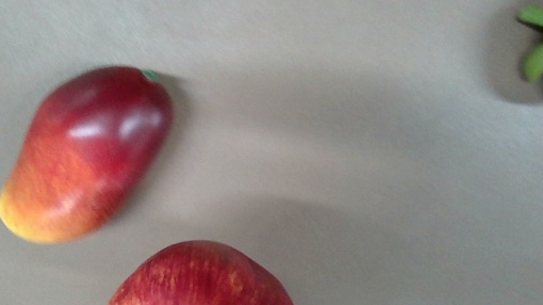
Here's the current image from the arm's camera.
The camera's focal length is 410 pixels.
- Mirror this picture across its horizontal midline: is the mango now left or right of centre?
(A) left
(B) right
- (A) left
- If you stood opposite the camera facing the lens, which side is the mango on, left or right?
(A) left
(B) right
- (B) right
